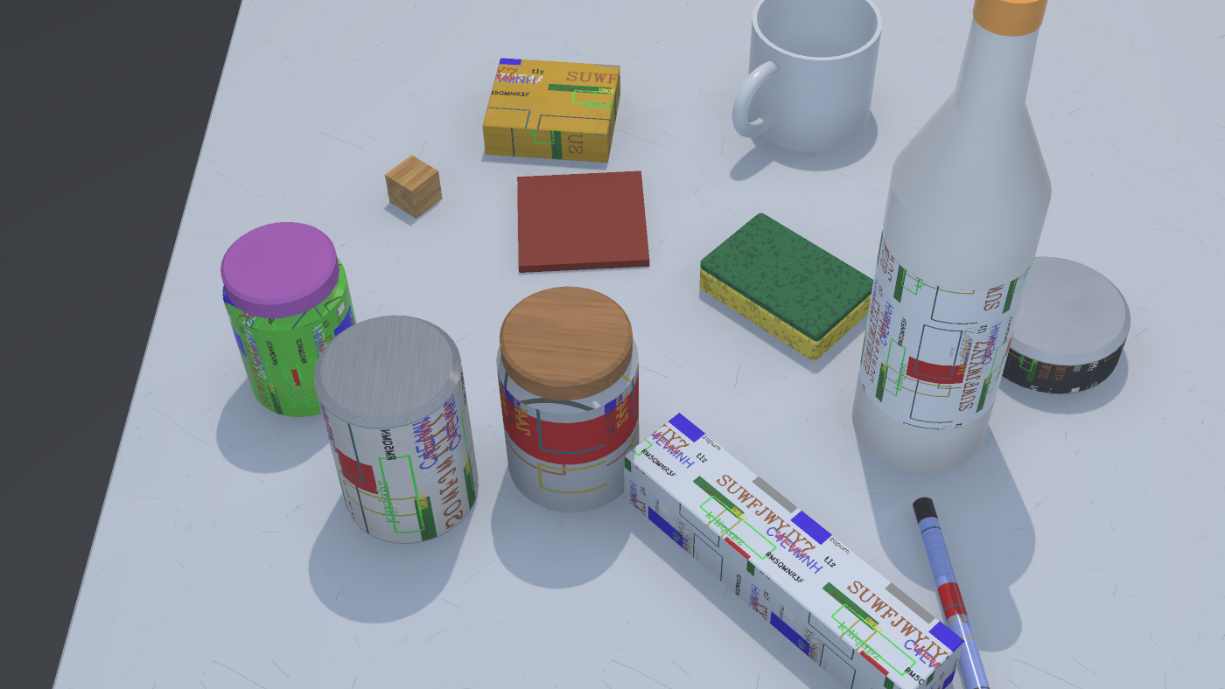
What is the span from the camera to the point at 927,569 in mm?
802

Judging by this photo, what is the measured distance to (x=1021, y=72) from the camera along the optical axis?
0.660 meters

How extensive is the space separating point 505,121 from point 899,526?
1.257 feet

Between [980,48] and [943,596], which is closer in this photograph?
[980,48]

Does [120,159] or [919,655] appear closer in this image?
[919,655]

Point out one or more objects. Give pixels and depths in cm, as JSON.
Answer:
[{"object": "box", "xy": [552, 110], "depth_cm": 101.0}]

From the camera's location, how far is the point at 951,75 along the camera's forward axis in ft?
3.503

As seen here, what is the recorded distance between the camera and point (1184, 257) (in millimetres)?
948

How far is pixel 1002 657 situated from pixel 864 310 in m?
0.235

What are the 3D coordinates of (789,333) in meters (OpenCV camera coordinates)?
(0.105, -0.006, 0.895)

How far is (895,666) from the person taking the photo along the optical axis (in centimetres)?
71.9

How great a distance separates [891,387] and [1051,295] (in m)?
0.143

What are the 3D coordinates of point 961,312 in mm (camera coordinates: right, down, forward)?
(171, -16, 741)

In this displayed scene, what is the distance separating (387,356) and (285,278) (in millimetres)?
89

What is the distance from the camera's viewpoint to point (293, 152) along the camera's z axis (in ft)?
3.369

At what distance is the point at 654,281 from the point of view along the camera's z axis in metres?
0.943

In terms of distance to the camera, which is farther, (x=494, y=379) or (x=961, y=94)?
(x=494, y=379)

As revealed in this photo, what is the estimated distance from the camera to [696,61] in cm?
108.3
